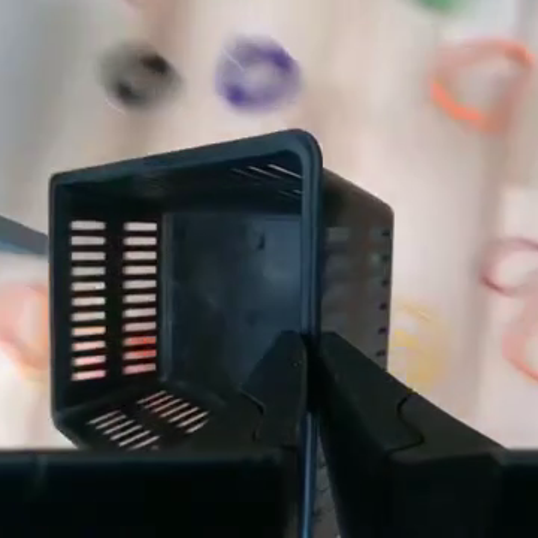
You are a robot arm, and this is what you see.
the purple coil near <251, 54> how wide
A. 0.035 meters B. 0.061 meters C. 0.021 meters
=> B
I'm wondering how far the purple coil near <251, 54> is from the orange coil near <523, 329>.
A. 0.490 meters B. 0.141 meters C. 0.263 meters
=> C
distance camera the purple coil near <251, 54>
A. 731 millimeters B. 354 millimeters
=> B
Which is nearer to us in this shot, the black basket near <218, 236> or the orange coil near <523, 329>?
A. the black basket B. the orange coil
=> A
